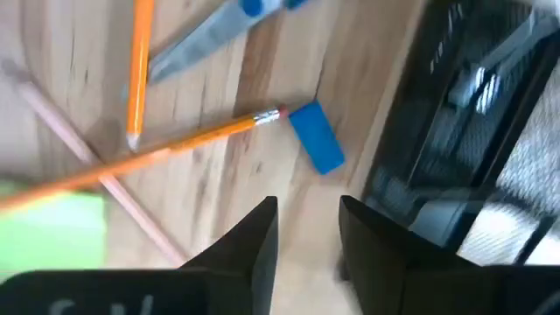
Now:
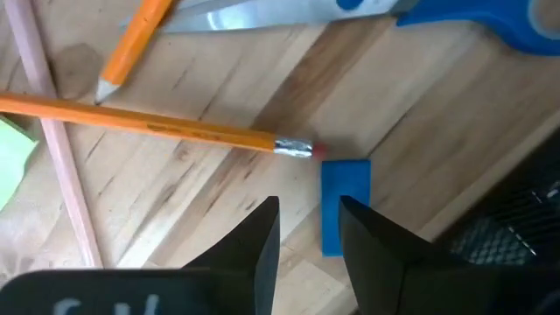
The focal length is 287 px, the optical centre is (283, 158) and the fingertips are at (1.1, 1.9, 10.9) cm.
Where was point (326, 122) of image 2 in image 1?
[278, 90]
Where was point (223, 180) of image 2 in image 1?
[233, 160]
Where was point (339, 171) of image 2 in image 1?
[301, 117]
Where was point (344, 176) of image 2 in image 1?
[307, 119]
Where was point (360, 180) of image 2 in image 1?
[318, 117]
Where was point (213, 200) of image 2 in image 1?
[232, 177]
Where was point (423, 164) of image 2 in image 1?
[351, 85]
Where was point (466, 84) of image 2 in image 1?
[351, 23]
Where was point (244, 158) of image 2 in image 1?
[240, 138]
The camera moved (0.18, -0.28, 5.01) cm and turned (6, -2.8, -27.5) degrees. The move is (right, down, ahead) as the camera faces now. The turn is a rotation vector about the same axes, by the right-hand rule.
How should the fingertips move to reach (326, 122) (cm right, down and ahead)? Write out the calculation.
Match in image 1: (278, 90)
Lens distortion: small
Without the rotation = (278, 90) rotated by (-6, 2.8, 27.5) degrees = (316, 128)
Disparity in x = 316 - 326 = -10 px
Pixels from centre = 316 - 283 = 33 px
Depth = (focal length * move right - pixels from centre * move ahead) / disparity = (287 * 0.18 - 33 * 5.01) / (-10) = (51.66 - 165.33) / (-10) = -113.67 / (-10) = 11.4 cm
Right of the camera = (x - centre x) * depth / focal length = (326 - 283) * 11.4 / 287 = 1.7 cm
Down from the camera = (y - centre y) * depth / focal length = (122 - 158) * 11.4 / 287 = -1.4 cm
From the fingertips = (right, down, depth) - fingertips = (1.7, -1.4, 11.4) - (1.1, 1.9, 10.9) = (0.6, -3.3, 0.5) cm
Would the fingertips close on that exact spot? no
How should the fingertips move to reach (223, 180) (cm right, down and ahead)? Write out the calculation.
Match in image 1: (233, 160)
Lens distortion: small
Without the rotation = (233, 160) rotated by (-6, 2.8, 27.5) degrees = (244, 169)
Disparity in x = 244 - 223 = 21 px
Pixels from centre = 244 - 283 = -39 px
Depth = (focal length * move right - pixels from centre * move ahead) / disparity = (287 * 0.18 - (-39) * 5.01) / 21 = (51.66 - (-195.39)) / 21 = 247.05 / 21 = 11.8 cm
Right of the camera = (x - centre x) * depth / focal length = (223 - 283) * 11.8 / 287 = -2.5 cm
Down from the camera = (y - centre y) * depth / focal length = (180 - 158) * 11.8 / 287 = 0.9 cm
From the fingertips = (right, down, depth) - fingertips = (-2.5, 0.9, 11.8) - (1.1, 1.9, 10.9) = (-3.6, -1.0, 0.9) cm
Would the fingertips close on that exact spot? maybe
